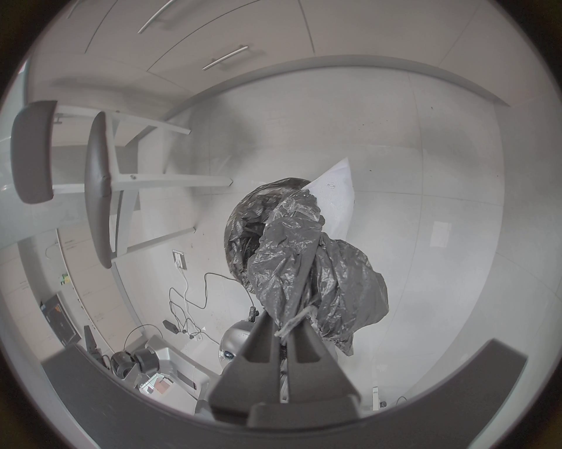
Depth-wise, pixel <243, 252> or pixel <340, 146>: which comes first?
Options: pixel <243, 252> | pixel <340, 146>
pixel <243, 252>
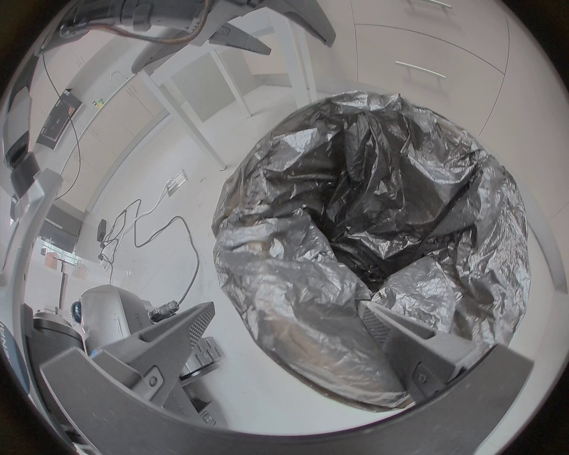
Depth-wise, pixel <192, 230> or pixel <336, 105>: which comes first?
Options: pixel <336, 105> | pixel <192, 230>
pixel <336, 105>
